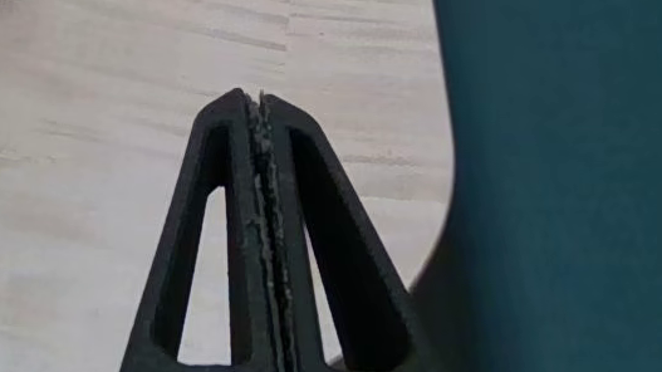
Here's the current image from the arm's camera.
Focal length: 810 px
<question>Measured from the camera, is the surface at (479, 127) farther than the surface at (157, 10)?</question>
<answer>Yes.</answer>
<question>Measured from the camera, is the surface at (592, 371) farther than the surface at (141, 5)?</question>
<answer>Yes.</answer>
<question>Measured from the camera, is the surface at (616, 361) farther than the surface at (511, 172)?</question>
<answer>No.</answer>
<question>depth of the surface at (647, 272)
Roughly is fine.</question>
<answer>27 inches.</answer>
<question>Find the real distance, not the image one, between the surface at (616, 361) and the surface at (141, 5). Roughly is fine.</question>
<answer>17 inches.</answer>
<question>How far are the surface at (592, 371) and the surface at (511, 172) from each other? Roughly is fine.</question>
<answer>7 inches.</answer>
